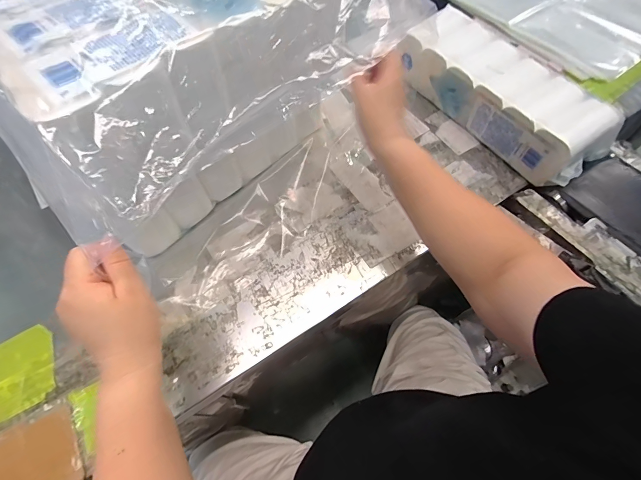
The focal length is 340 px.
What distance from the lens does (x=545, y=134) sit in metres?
0.487

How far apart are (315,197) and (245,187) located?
0.391 ft

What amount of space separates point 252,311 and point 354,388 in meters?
0.817

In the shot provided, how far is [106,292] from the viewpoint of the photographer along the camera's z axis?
284mm

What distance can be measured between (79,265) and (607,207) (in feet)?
2.246

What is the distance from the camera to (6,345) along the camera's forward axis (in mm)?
459

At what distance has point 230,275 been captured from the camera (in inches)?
19.03

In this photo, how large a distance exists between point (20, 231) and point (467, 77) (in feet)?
2.526

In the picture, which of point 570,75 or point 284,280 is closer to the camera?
point 284,280

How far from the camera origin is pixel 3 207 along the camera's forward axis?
1.843ft

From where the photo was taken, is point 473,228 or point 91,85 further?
point 473,228

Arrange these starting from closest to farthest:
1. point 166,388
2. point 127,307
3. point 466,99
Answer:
point 127,307, point 166,388, point 466,99

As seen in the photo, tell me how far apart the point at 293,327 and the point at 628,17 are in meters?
1.054

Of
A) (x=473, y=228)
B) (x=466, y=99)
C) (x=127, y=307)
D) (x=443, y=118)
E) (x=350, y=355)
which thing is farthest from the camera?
(x=350, y=355)

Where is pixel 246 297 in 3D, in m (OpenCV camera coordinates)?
(-0.103, 0.080, 0.472)

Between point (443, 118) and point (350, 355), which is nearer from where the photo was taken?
point (443, 118)

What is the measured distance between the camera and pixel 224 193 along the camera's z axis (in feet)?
1.783

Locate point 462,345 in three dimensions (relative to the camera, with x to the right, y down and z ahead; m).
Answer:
(0.290, 0.216, 0.684)

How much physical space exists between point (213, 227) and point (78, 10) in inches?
11.90

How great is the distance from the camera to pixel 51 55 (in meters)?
0.312

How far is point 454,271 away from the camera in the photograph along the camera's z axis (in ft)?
1.282

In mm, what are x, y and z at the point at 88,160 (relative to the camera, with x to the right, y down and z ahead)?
(-187, -64, 273)

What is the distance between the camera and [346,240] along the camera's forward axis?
51.0cm
